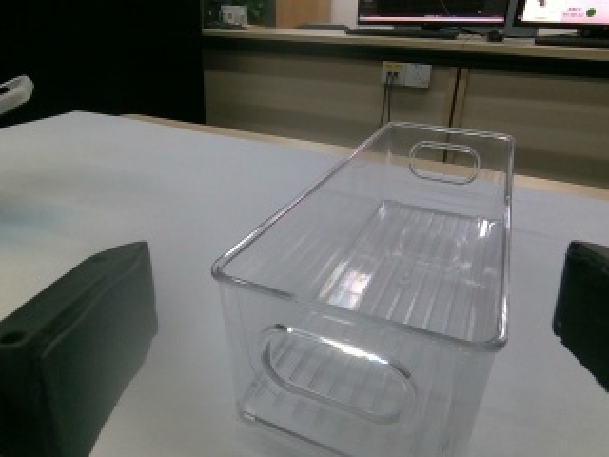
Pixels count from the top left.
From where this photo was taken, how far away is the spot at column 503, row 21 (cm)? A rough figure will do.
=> 152cm
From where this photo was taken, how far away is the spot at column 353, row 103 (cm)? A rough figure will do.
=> 155cm
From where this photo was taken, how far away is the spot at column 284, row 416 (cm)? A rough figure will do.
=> 18cm
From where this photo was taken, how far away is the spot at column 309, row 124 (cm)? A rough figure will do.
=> 166cm
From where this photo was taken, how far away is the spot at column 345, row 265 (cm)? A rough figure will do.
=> 28cm
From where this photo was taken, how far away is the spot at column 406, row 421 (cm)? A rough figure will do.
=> 14cm
